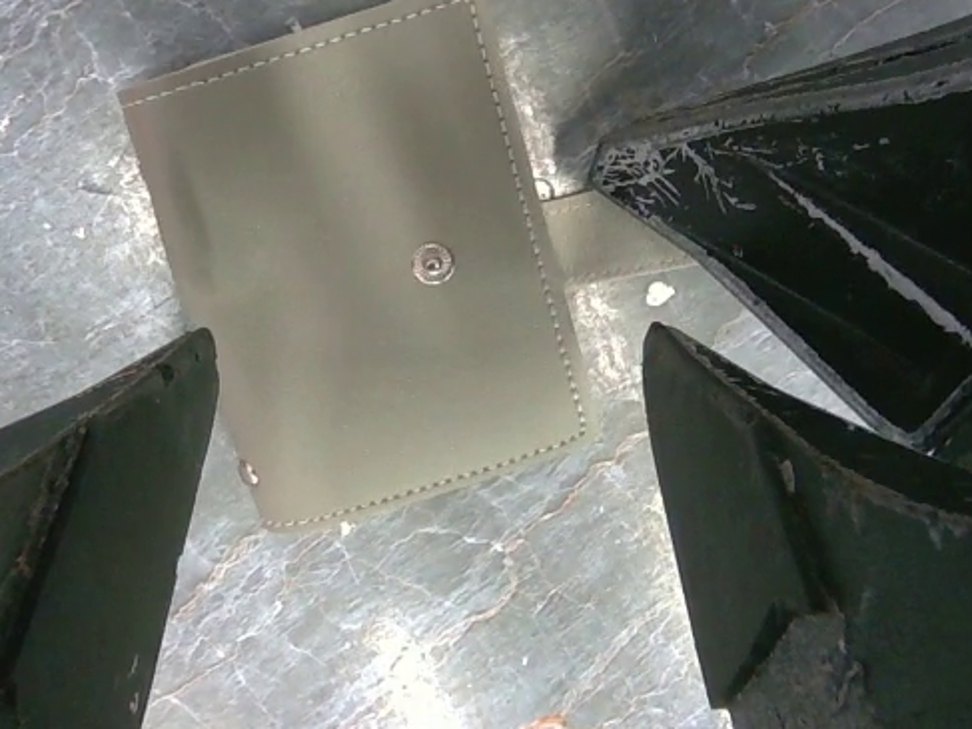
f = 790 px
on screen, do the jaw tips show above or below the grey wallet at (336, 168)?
below
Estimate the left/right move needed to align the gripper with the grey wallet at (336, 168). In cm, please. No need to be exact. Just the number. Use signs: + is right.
-2
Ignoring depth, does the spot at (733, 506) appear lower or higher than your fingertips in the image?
lower
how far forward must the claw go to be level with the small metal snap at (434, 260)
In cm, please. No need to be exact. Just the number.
3
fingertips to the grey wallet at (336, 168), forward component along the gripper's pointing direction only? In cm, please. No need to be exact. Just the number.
4
